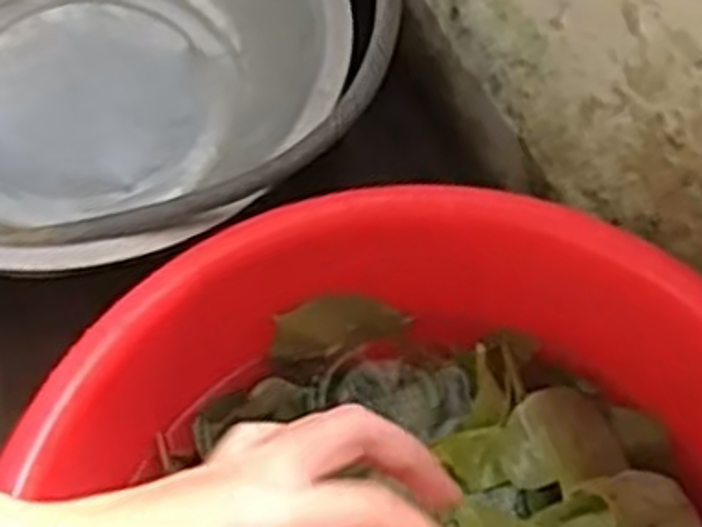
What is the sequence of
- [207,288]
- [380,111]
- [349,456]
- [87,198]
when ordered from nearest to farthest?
1. [349,456]
2. [207,288]
3. [87,198]
4. [380,111]

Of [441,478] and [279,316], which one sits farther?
[279,316]

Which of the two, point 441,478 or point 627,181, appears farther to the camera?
point 627,181

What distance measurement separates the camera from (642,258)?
0.50m

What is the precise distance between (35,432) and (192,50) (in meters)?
0.55

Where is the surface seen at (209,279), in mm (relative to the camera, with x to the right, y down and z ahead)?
(-63, 7, 498)

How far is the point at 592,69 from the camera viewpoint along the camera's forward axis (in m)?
0.68

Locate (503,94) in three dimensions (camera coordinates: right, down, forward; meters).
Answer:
(0.112, -0.123, 0.813)

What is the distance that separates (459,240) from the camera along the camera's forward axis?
511 millimetres

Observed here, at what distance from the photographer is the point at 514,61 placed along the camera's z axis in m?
0.78

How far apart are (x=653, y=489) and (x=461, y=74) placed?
1.428 feet

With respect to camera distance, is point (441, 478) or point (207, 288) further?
point (207, 288)

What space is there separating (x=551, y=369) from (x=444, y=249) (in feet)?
0.32

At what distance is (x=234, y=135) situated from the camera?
89.1cm

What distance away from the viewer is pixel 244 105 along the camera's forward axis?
0.91 m

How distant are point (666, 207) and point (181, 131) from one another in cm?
42.6

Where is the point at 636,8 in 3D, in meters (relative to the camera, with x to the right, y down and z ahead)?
(0.155, -0.138, 0.600)

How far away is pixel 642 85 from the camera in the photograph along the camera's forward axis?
63.0 centimetres

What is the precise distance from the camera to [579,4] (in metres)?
0.66

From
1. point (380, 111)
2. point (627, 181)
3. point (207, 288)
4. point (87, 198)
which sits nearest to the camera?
point (207, 288)

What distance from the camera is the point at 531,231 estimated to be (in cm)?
50.3

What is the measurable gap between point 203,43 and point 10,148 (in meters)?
0.18

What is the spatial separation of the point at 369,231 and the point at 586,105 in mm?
254
